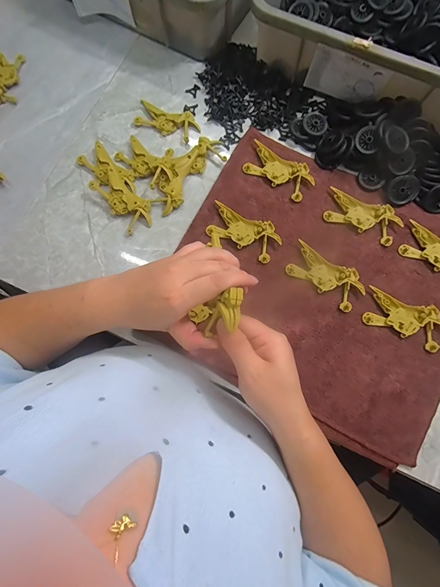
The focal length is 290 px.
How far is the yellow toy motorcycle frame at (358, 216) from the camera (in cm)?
41.0
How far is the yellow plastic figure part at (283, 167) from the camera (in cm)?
42.6
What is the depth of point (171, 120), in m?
0.448
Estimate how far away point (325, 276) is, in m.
0.387
